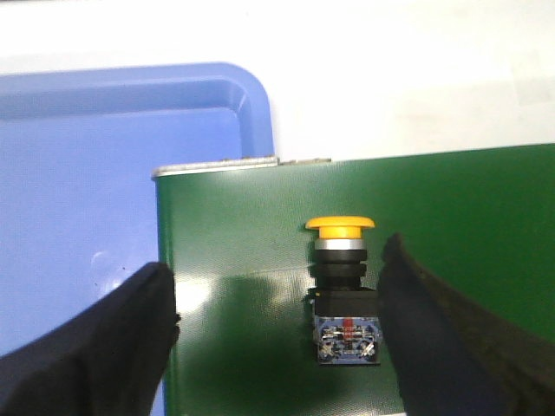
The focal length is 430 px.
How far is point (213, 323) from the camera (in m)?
0.235
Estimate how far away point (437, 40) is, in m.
0.359
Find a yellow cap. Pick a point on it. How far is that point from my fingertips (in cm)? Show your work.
Where the fingertips would meet: pixel (276, 312), depth: about 11.6 cm
Yellow cap: pixel (334, 227), depth: about 23.3 cm
Forward = object depth - fingertip depth = 23.3 - 11.6 = 11.7 cm
Right of the fingertips: about 3.1 cm
Down from the fingertips: about -1.3 cm
Straight-line distance = sqrt(forward^2 + right^2 + down^2) = sqrt(11.7^2 + 3.1^2 + (-1.3)^2) = 12.2 cm
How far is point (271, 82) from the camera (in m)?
0.342
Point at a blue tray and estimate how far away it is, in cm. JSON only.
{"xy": [85, 134], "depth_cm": 32.8}
